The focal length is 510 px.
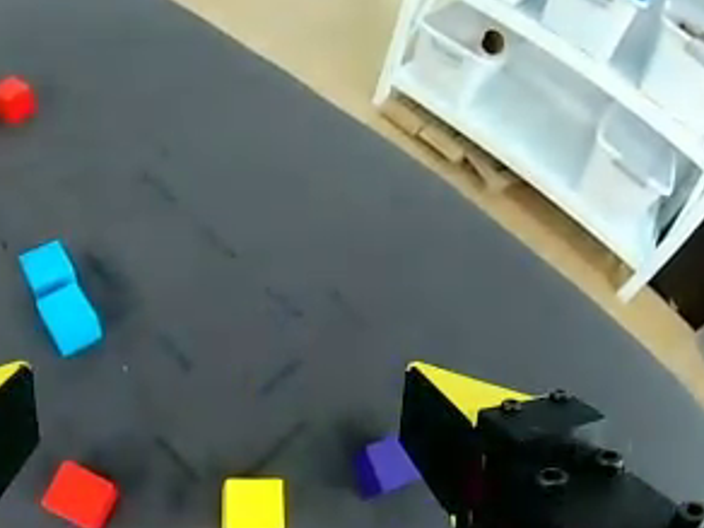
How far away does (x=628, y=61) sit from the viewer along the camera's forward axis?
128.1 centimetres

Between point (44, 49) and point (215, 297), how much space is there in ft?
1.215

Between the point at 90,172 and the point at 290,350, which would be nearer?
the point at 290,350

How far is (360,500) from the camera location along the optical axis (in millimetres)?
293

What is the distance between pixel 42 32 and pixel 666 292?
1877 mm

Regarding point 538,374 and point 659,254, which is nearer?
point 538,374

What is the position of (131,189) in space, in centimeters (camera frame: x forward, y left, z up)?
(38.0, 17.6, 5.9)

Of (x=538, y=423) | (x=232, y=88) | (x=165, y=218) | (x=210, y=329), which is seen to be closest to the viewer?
(x=538, y=423)

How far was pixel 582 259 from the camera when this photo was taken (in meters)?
1.570

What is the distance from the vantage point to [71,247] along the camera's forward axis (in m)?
0.333

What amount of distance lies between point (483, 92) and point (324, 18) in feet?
2.797

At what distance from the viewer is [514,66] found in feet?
5.895

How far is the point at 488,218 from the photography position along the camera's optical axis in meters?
0.471

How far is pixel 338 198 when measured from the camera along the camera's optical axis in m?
0.435

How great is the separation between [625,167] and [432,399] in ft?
4.849

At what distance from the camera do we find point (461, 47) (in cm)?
141.0

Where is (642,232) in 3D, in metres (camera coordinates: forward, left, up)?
(1.465, -0.955, 0.064)
